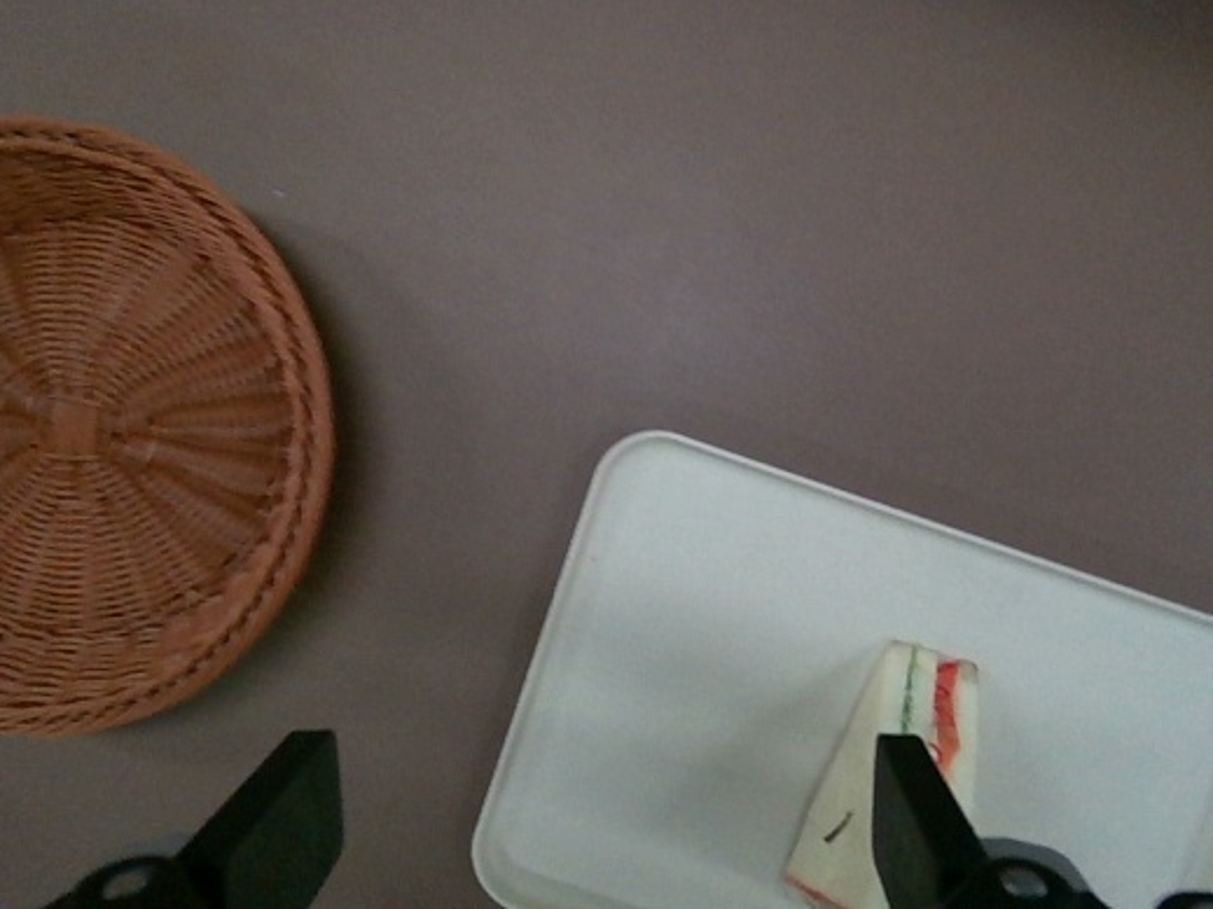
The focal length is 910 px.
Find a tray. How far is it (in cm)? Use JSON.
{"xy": [699, 583], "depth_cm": 47.6}
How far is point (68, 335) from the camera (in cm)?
46.2
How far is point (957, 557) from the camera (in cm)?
47.5
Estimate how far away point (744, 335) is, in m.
0.476
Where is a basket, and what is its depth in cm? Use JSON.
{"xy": [92, 419], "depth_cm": 46.4}
